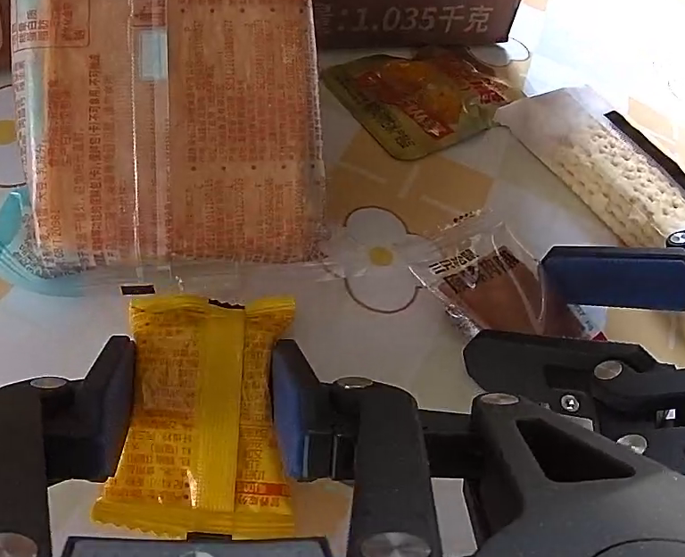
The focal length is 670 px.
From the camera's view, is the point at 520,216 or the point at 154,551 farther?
the point at 520,216

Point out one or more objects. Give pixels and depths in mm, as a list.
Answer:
- yellow snack packet [198, 441]: 132 mm

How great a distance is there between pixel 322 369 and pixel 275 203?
4.7cm

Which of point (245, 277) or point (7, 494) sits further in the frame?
point (245, 277)

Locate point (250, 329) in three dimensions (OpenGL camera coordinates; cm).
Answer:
(-2.1, -1.2, -15.0)

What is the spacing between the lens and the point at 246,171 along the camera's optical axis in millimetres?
167

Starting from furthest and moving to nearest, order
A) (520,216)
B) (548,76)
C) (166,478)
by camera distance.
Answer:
1. (548,76)
2. (520,216)
3. (166,478)

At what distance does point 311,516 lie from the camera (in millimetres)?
149

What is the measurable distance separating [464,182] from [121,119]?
0.133m

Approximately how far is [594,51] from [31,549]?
0.358 metres

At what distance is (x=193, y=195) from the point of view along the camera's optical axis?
0.163 meters

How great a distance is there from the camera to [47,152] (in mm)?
150

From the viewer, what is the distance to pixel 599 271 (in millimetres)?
197

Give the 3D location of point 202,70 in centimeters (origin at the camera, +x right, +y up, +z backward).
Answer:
(-3.4, 5.2, -15.9)

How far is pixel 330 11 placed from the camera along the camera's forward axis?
256 millimetres

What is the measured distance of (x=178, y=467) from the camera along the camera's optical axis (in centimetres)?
13.0

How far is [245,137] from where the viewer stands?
0.165 m

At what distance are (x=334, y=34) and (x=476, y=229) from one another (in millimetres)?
104
